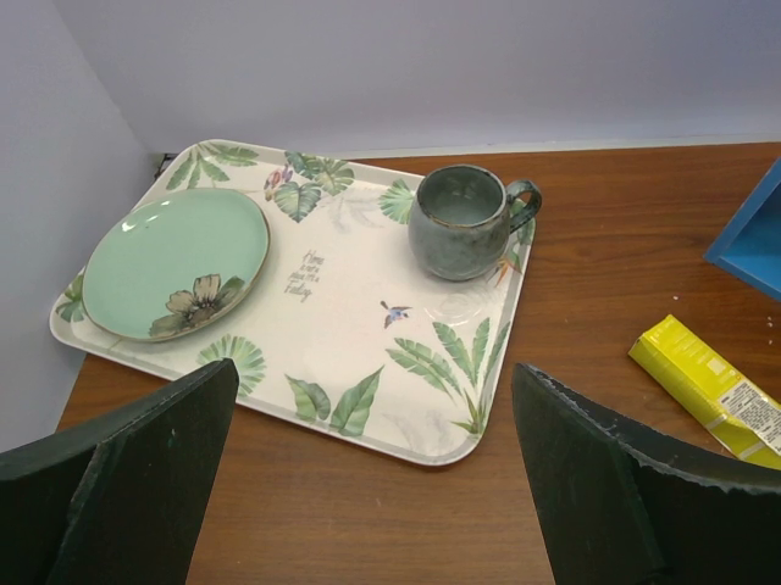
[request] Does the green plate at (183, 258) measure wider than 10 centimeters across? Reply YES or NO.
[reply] YES
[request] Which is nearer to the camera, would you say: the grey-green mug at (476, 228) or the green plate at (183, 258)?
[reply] grey-green mug
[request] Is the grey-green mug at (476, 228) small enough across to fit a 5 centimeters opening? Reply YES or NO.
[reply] NO
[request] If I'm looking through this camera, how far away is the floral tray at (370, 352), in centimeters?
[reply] 44.1
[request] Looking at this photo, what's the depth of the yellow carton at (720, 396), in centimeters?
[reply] 37.1
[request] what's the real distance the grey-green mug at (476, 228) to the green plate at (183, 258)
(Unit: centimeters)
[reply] 31.3
